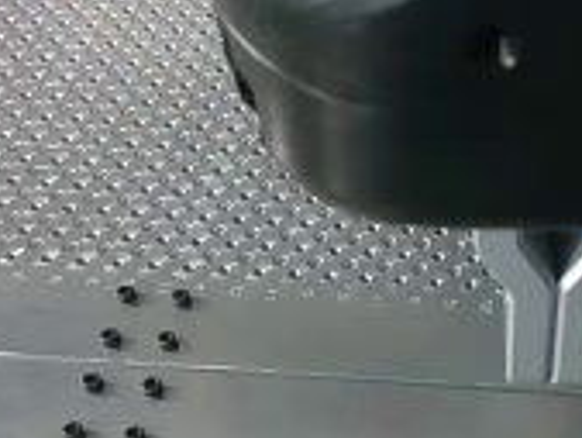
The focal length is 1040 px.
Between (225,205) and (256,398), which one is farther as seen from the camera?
(225,205)

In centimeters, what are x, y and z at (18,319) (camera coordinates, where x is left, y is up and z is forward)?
(14.4, -5.5, 59.5)

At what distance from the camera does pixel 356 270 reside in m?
0.596

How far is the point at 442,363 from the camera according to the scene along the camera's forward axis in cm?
54.1

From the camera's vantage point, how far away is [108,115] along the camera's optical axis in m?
0.714

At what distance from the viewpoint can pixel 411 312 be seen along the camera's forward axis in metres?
0.569

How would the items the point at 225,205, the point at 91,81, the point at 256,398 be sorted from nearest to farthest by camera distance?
the point at 256,398 < the point at 225,205 < the point at 91,81

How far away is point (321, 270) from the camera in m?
0.598

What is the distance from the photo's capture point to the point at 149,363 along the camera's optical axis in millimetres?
563

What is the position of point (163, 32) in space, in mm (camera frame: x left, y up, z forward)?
(86, 129, 774)

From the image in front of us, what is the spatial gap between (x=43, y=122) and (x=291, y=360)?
25.9 cm

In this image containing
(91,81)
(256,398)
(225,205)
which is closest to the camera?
(256,398)

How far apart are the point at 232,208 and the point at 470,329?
6.62 inches

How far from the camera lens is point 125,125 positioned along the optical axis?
70.5 centimetres

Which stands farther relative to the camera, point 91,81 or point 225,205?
point 91,81

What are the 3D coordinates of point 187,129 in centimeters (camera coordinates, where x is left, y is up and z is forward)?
(6.4, 5.6, 69.8)

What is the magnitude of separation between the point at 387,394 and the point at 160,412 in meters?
0.114

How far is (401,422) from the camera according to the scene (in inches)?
20.41

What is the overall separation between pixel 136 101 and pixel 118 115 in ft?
0.053

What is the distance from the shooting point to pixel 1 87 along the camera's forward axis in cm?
74.3

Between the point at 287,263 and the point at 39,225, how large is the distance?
0.488 feet

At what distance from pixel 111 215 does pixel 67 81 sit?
0.138 meters
